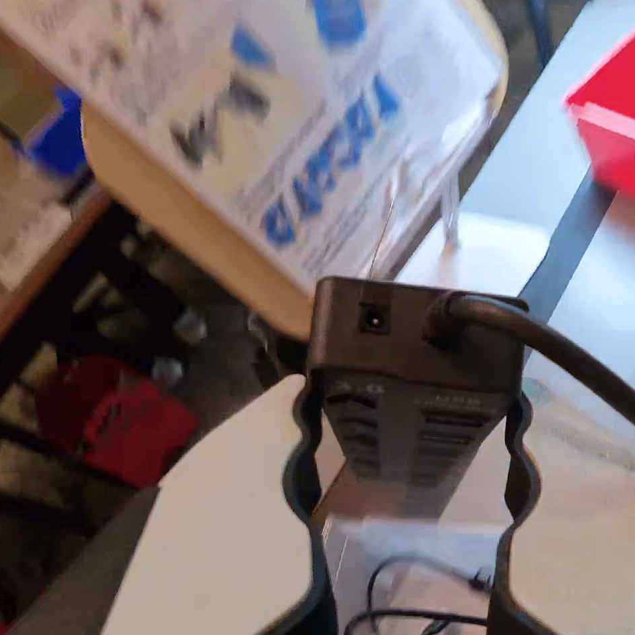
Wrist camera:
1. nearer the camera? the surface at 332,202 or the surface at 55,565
The surface at 332,202.
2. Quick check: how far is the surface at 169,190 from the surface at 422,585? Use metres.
0.377 meters.
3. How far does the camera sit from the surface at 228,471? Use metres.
0.096 meters.
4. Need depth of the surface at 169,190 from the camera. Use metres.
0.436 meters.
